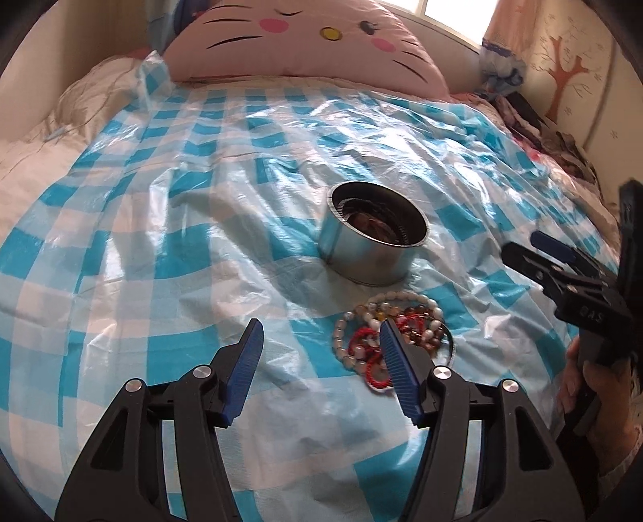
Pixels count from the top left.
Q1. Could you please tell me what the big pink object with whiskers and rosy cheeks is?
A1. A cat-face cushion

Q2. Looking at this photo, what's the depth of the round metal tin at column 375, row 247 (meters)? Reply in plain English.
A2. From where the picture was taken, the round metal tin at column 375, row 247 is about 0.185 m away.

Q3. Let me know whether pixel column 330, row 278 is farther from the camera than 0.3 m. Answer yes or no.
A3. no

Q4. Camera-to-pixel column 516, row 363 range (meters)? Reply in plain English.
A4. Along the camera's viewing axis, pixel column 516, row 363 is 0.156 m out.

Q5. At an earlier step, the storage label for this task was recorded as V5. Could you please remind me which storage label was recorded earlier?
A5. V5

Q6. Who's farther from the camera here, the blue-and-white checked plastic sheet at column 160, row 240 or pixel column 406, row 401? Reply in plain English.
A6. In this photo, of the blue-and-white checked plastic sheet at column 160, row 240 and pixel column 406, row 401, the more distant one is the blue-and-white checked plastic sheet at column 160, row 240.

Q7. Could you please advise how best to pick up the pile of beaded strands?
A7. Grip several strands together gently and lift slowly, so that none slip away or snag.

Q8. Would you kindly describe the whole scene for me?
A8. A bed is covered with a shiny blue-and-white checked plastic sheet, with a pink cat-face cushion at its head. An open round metal tin stands in the middle, with a pile of beaded strands in front of it. Black gripper jaws are in the foreground, and a hand holding another black device is on the right.

